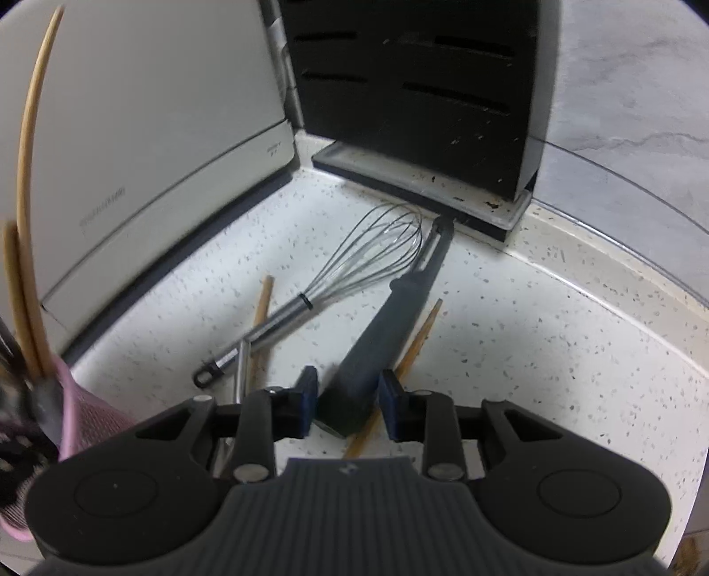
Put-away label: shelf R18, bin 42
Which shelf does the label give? The label gives shelf R18.
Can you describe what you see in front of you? Several kitchen utensils, including a metal whisk, a dark flat-ended tool and some wooden sticks, lie on a white speckled surface. A pink container holding more utensils stands at the left, and a black slotted object is at the back beside a pale marbled wall. Your black gripper is at the bottom of the view.
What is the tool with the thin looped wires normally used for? Beating or mixing ingredients.
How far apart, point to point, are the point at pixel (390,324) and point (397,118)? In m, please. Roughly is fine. about 0.12 m
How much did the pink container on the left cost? I can't tell its price from this photo.
